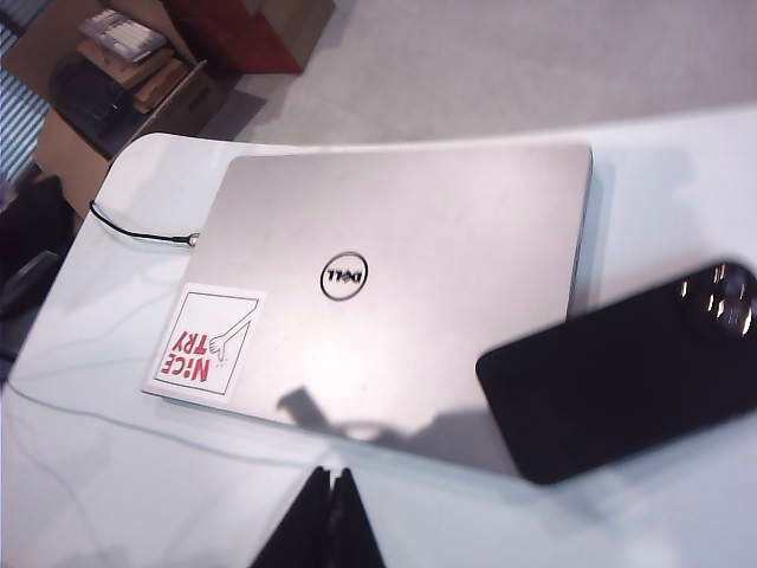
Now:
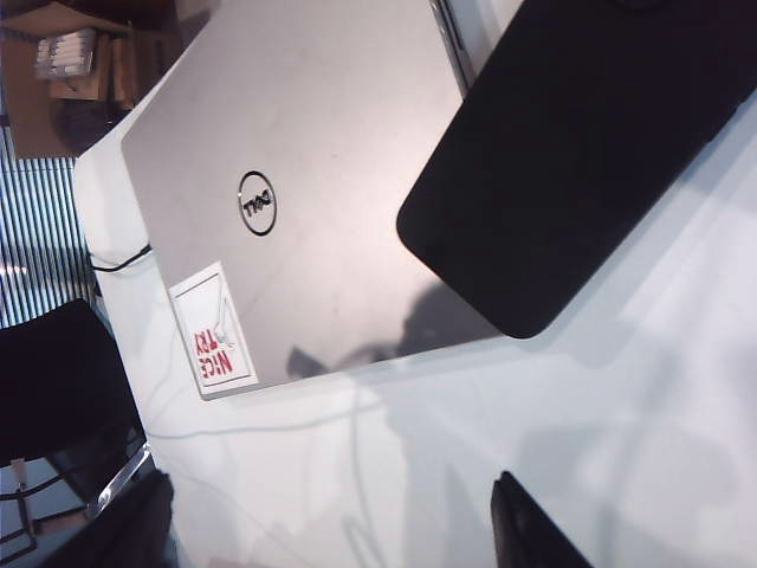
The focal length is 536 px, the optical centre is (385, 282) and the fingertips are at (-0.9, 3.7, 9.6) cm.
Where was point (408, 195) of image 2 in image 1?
[503, 347]
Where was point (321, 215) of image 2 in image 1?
[401, 318]
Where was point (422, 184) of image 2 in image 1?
[519, 346]
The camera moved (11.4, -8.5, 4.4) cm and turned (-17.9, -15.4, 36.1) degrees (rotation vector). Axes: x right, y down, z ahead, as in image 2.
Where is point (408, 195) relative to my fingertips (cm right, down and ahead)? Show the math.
Same point in image 1: (503, 347)
Lens distortion: small
Corrected for the turn = (503, 347) rotated by (17.9, 15.4, -36.1) degrees = (629, 42)
Parallax in x = 629 - 408 = 221 px
Pixels from centre = 629 - 385 = 244 px
Depth = (focal length * move right - pixels from centre * move ahead) / parallax = (536 * 11.4 - 244 * 4.4) / 221 = (6110.4 - 1073.6) / 221 = 5036.8 / 221 = 22.8 cm
Right of the camera = (x - centre x) * depth / focal length = (408 - 385) * 22.8 / 536 = 1.0 cm
Down from the camera = (y - centre y) * depth / focal length = (195 - 282) * 22.8 / 536 = -3.7 cm
From the fingertips = (right, down, depth) - fingertips = (1.0, -3.7, 22.8) - (-0.9, 3.7, 9.6) = (1.9, -7.4, 13.2) cm
Would the fingertips close on that exact spot? no
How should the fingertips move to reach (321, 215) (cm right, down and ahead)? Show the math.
Same point in image 1: (401, 318)
Lens distortion: small
Corrected for the turn = (401, 318) rotated by (17.9, 15.4, -36.1) degrees = (510, 91)
Parallax in x = 510 - 321 = 189 px
Pixels from centre = 510 - 385 = 125 px
Depth = (focal length * move right - pixels from centre * move ahead) / parallax = (536 * 11.4 - 125 * 4.4) / 189 = (6110.4 - 550) / 189 = 5560.4 / 189 = 29.4 cm
Right of the camera = (x - centre x) * depth / focal length = (321 - 385) * 29.4 / 536 = -3.5 cm
Down from the camera = (y - centre y) * depth / focal length = (215 - 282) * 29.4 / 536 = -3.7 cm
From the fingertips = (right, down, depth) - fingertips = (-3.5, -3.7, 29.4) - (-0.9, 3.7, 9.6) = (-2.6, -7.4, 19.8) cm
Would the fingertips close on that exact spot? no
